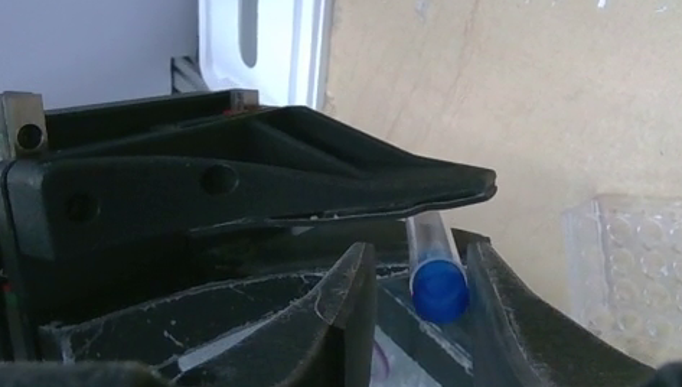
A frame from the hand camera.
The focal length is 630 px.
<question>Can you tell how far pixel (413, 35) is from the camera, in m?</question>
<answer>Around 0.479 metres.</answer>
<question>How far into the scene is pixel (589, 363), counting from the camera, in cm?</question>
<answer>Estimated at 7.3 centimetres.</answer>
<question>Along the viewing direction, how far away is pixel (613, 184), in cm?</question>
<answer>37.1 centimetres.</answer>
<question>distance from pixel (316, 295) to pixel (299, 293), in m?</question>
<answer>That's roughly 0.076 metres.</answer>
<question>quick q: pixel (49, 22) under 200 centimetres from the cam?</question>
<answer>yes</answer>
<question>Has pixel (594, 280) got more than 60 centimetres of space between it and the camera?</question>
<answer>no</answer>
